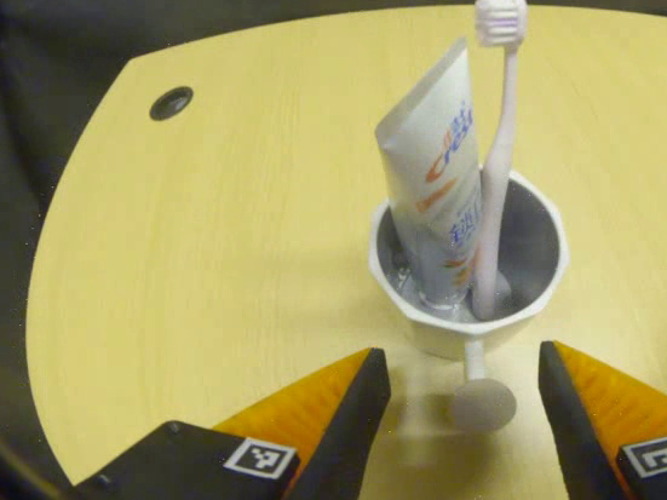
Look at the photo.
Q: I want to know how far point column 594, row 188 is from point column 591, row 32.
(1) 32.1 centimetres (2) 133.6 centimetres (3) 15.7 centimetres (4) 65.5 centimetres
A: (1)
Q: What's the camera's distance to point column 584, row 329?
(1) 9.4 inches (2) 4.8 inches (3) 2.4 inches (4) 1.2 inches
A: (1)
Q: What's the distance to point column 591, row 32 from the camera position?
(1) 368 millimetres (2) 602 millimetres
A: (1)
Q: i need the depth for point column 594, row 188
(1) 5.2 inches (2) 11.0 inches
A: (2)
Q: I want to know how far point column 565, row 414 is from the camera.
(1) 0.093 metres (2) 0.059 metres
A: (1)
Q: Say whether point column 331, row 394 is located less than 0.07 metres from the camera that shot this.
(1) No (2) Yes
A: (1)
